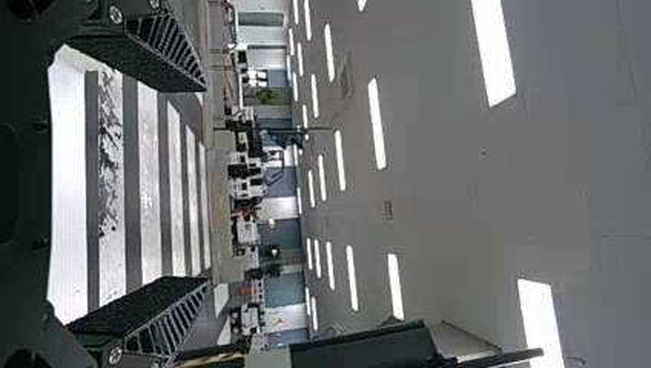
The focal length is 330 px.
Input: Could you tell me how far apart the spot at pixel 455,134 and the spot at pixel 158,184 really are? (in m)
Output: 2.98
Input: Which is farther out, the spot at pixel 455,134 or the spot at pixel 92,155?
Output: spot at pixel 455,134
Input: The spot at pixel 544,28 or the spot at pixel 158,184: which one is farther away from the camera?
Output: spot at pixel 158,184
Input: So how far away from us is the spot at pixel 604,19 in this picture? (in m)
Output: 1.51
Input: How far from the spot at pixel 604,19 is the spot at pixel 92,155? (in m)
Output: 2.95
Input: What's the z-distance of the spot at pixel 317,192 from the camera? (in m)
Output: 10.20
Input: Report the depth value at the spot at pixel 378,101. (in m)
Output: 4.61
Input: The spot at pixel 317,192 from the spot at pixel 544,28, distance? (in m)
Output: 8.60
